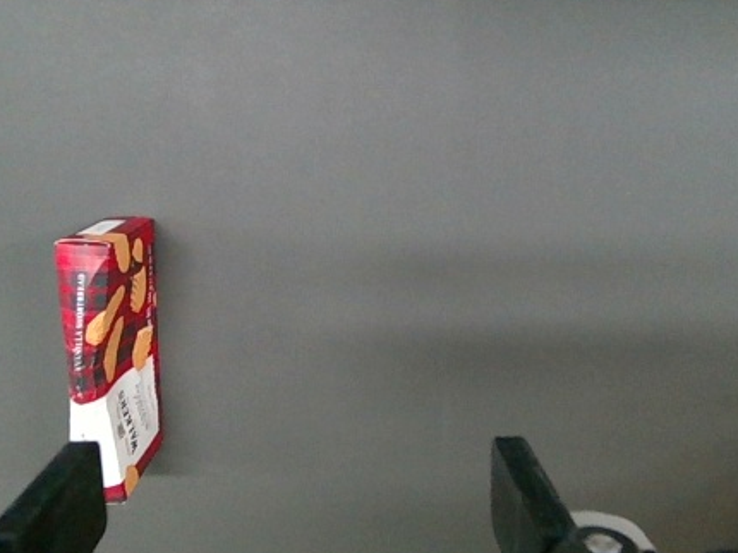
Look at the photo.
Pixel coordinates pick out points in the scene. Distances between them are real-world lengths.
Tell me the distance between point [534, 52] and point [393, 126].
12.5 centimetres
Range to point [344, 112]?
52.3 centimetres
Checking: how far is point [534, 52] from my camera right now?
51.9 centimetres
Point [647, 294]: more than 90 centimetres from the lens or not? (Y/N)
N
how far away is point [215, 234] from the camera in this shot
54.0 centimetres
Report the point-to-point distance between point [647, 294] and point [215, 234].
36.4 centimetres
How far apart are point [344, 112] and point [526, 170] in real space, point to point?
15.5 centimetres
Say the depth of point [459, 18].
51.1 centimetres
